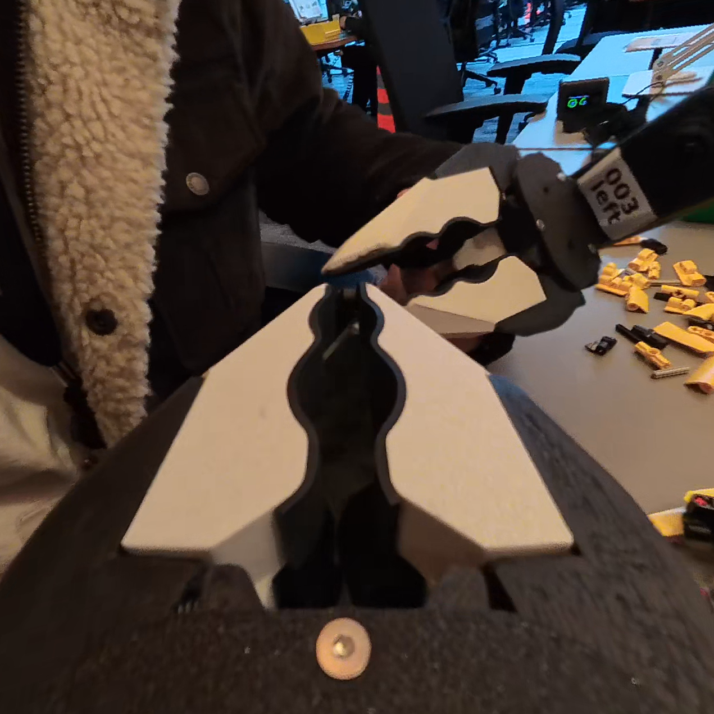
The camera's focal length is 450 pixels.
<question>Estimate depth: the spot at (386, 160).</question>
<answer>35.1 cm</answer>
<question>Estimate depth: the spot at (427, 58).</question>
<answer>114.5 cm</answer>
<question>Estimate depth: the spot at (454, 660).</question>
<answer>5.0 cm</answer>
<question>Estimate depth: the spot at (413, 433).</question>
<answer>8.3 cm</answer>
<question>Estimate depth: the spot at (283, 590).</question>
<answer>20.5 cm</answer>
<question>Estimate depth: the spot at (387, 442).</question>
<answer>8.1 cm</answer>
